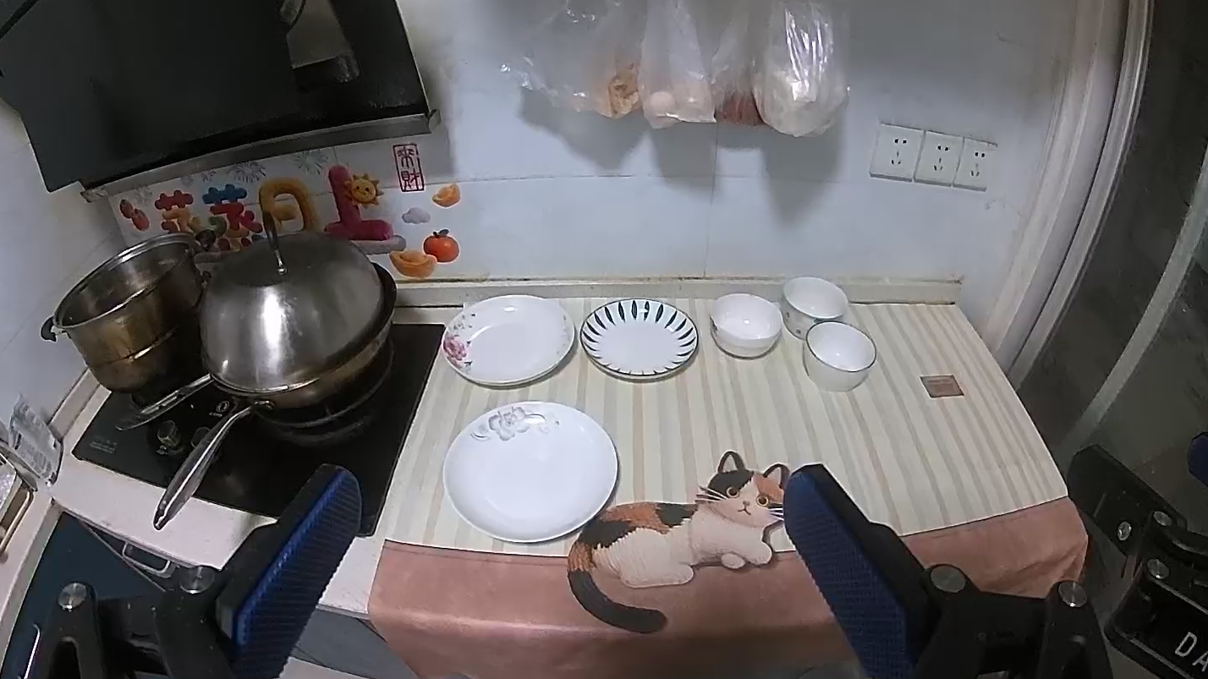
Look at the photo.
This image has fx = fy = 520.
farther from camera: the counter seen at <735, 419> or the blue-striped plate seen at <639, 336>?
blue-striped plate
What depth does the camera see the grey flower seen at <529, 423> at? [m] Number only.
0.673
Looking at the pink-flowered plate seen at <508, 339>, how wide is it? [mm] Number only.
209
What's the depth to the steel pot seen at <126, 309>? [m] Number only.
0.566
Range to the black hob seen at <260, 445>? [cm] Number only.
64.7
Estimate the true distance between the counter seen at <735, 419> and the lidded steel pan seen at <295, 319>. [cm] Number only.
58.1
